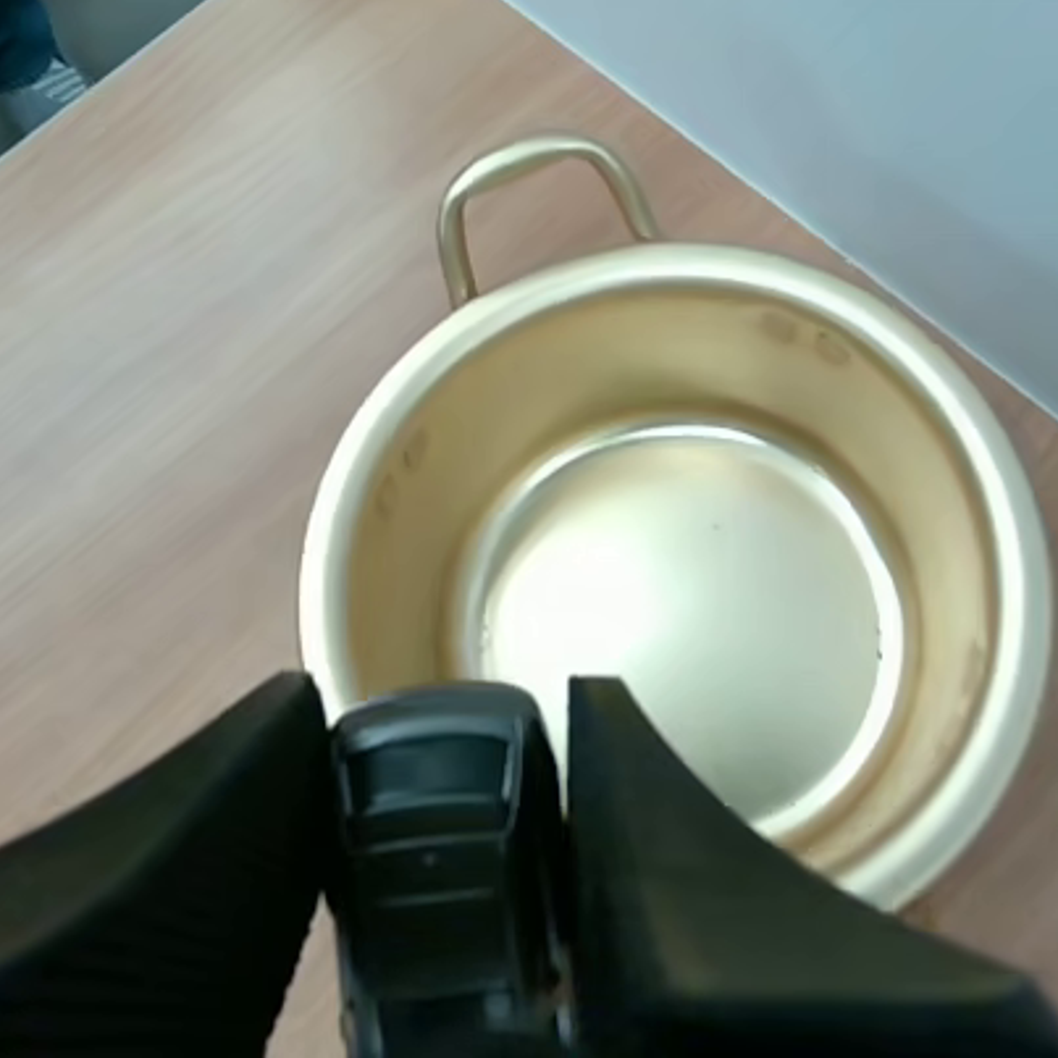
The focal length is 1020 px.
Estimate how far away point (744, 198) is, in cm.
33.8
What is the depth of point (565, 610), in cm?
29.1
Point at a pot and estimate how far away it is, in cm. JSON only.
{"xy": [681, 468], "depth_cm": 29.9}
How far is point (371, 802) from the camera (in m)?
0.105
